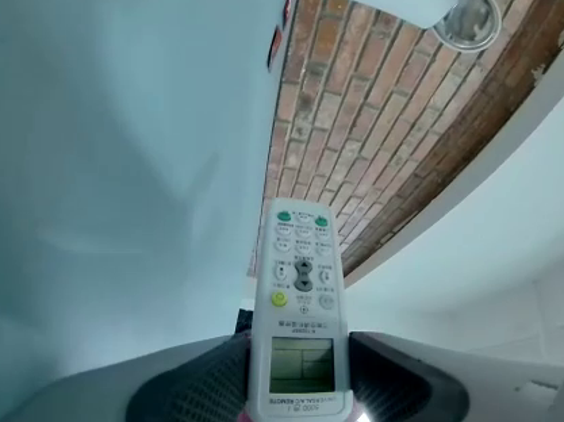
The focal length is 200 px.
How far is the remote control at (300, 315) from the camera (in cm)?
9.8
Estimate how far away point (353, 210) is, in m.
0.888
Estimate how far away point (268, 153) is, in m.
0.659
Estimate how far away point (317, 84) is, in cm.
46.8
